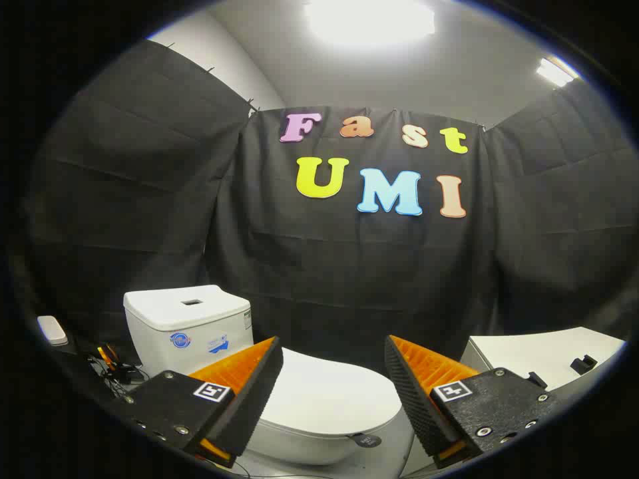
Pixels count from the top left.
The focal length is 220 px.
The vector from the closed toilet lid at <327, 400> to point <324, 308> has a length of 691 millimetres.
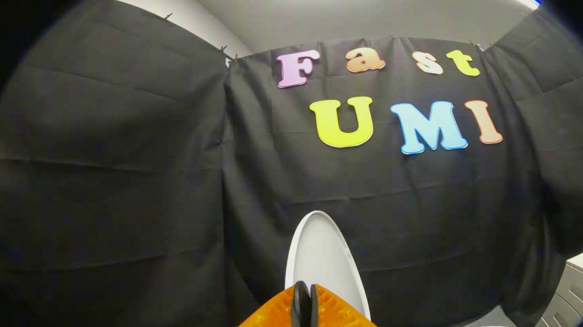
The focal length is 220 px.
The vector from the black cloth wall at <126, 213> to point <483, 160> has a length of 1496 millimetres.
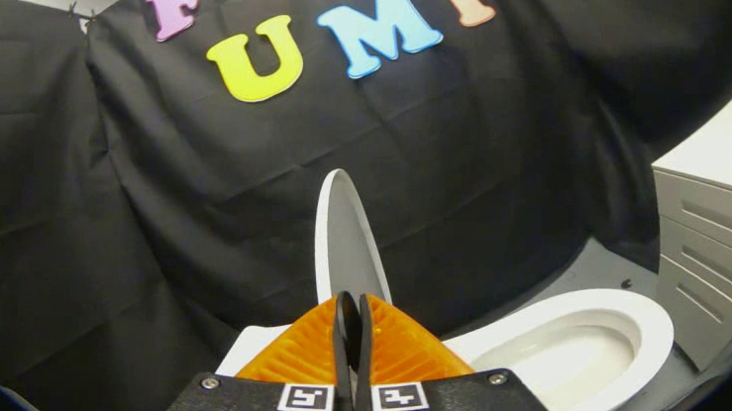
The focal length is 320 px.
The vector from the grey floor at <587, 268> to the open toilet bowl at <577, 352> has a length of 824 millimetres.
